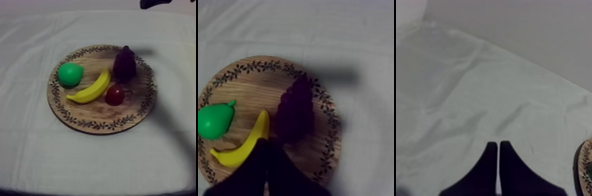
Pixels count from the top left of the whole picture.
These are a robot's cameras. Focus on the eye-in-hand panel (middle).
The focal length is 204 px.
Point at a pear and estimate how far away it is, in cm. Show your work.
Location: (214, 120)
Edges: (212, 104), (219, 138)
Size in pixels = √((219 − 212)² + (138 − 104)²) = 35 px
Actual size ≈ 6.6 cm
Depth = focal length × actual size / size in pixels = 204 × 6.6 / 35 = 38.5 cm
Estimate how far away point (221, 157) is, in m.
0.371
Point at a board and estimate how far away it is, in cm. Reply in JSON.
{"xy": [249, 68], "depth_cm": 39.4}
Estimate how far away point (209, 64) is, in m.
0.430
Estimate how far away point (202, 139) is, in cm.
40.8
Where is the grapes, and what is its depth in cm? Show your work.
Location: (294, 109)
Edges: (290, 86), (295, 142)
Size in pixels = √((295 − 290)² + (142 − 86)²) = 56 px
Actual size ≈ 9.2 cm
Depth = focal length × actual size / size in pixels = 204 × 9.2 / 56 = 33.5 cm
